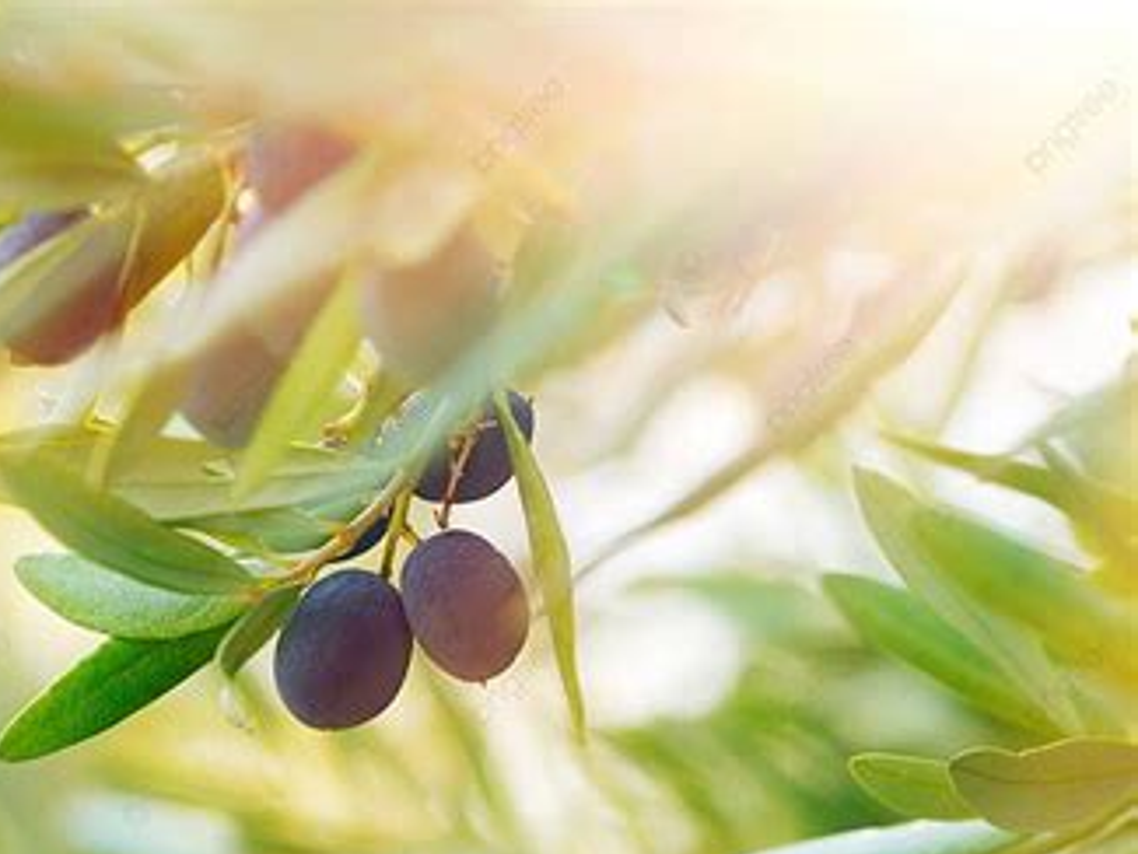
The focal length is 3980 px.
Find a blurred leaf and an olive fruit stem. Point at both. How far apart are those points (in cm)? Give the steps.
Blurred leaf: pixel (162, 474), depth ≈ 52.5 cm
Olive fruit stem: pixel (344, 533), depth ≈ 53.9 cm
Offset across the image ≈ 2.5 cm
Depth offset = 53.9 - 52.5 = 1.4 cm
Total distance = √(offset across the image² + depth offset²) = √(2.5² + 1.4²) = 2.9 cm
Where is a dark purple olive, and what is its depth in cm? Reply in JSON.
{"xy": [428, 309], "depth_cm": 47.9}
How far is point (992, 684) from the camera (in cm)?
60.8
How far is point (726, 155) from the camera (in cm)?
47.3
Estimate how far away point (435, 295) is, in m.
0.48
